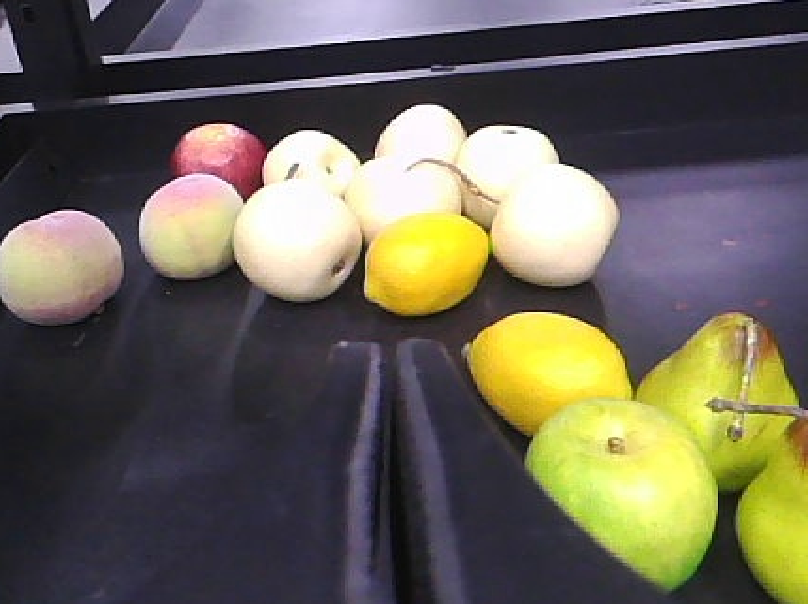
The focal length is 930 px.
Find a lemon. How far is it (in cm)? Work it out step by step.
Pixel: (426, 260)
Endpoints: (366, 263), (484, 263)
Size in pixels = 484 - 366 = 118 px
Real size ≈ 7.8 cm
Distance from the camera = focal length × real size / size in pixels = 930 × 7.8 / 118 = 61.5 cm
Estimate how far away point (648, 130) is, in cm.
84.8
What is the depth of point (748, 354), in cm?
42.2
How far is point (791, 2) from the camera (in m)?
0.907
